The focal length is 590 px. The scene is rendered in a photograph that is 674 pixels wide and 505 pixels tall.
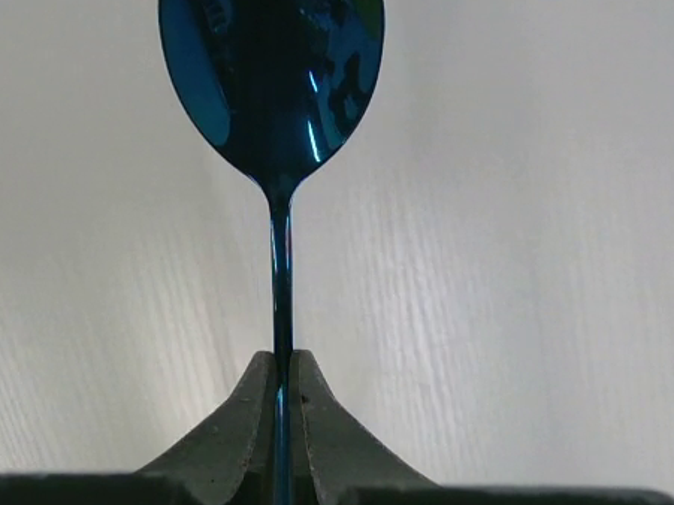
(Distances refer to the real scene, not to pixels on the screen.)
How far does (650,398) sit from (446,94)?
157 millimetres

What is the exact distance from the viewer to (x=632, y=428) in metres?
0.257

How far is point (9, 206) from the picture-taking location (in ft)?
0.676

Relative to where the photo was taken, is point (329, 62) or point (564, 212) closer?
point (329, 62)

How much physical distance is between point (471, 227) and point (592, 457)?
119 millimetres

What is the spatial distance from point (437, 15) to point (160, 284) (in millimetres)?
141

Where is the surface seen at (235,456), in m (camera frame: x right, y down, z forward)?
(-0.014, 0.029, 0.080)

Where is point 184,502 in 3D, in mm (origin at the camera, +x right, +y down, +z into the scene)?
(-9, 15, 33)

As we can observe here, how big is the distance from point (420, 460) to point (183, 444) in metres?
0.180

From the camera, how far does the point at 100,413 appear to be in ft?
0.733

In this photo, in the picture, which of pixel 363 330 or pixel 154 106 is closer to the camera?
pixel 154 106

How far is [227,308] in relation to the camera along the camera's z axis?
0.733 ft

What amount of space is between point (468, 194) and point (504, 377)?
0.255 ft

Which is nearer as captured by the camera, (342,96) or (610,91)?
(342,96)

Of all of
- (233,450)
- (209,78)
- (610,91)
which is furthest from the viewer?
(610,91)

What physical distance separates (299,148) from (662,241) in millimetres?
184

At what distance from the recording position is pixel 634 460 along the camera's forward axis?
0.260m

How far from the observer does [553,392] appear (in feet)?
0.817

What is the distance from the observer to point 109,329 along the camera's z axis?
8.60 inches

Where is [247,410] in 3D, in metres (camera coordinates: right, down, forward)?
(-0.016, 0.027, 0.100)

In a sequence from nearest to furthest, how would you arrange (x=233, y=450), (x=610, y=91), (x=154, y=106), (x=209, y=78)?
(x=233, y=450) → (x=209, y=78) → (x=154, y=106) → (x=610, y=91)

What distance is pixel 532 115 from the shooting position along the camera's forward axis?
228mm

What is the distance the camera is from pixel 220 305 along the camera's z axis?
22.3 centimetres
